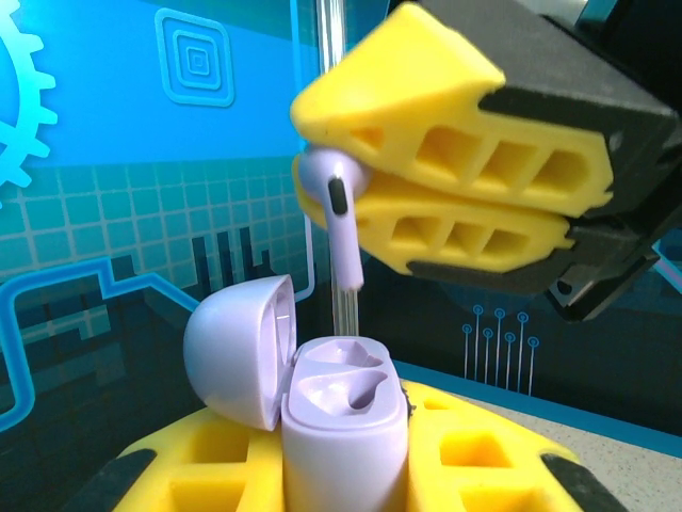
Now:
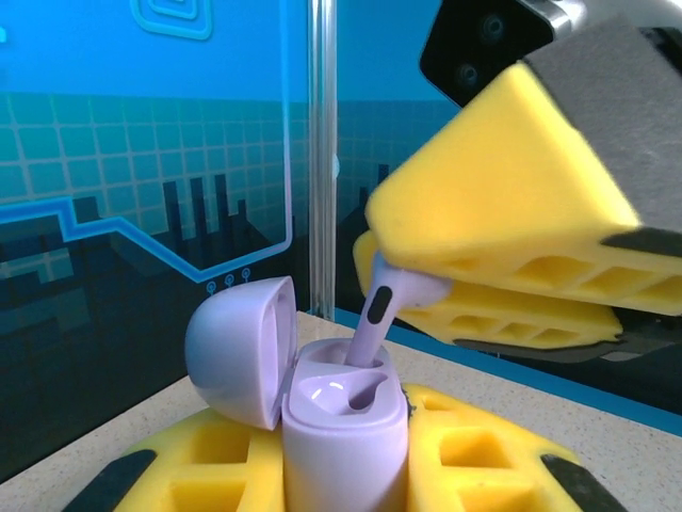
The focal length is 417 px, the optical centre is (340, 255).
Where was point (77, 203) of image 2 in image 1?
[114, 262]
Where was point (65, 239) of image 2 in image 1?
[104, 296]
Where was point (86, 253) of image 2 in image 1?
[123, 309]
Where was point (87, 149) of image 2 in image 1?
[125, 212]
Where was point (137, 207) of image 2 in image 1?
[169, 262]
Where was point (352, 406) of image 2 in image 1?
moved
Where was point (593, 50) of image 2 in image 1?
moved
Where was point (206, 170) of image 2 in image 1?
[231, 224]
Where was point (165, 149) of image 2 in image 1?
[194, 207]
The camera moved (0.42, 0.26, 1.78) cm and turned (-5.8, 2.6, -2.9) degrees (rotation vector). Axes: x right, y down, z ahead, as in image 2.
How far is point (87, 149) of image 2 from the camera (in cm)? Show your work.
Same point in image 1: (125, 212)
Lens distortion: small
Corrected for the turn = (125, 212) rotated by (5.8, -2.6, 2.9) degrees = (100, 155)
Shift in x = 100 - 87 = 13 px
Pixels from centre = 100 - 340 = -240 px
Depth = (focal length × move right - pixels from centre × move ahead) / shift = (417 × 0.42 - (-240) × 1.78) / 13 = (175.14 - (-427.2)) / 13 = 602.34 / 13 = 46.3 cm
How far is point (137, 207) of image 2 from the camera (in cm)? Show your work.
Same point in image 1: (169, 262)
Lens distortion: small
Corrected for the turn = (169, 262) rotated by (5.8, -2.6, 2.9) degrees = (147, 210)
Shift in x = 147 - 137 = 10 px
Pixels from centre = 147 - 340 = -193 px
Depth = (focal length × move right - pixels from centre × move ahead) / shift = (417 × 0.42 - (-193) × 1.78) / 10 = (175.14 - (-343.54)) / 10 = 518.68 / 10 = 51.9 cm
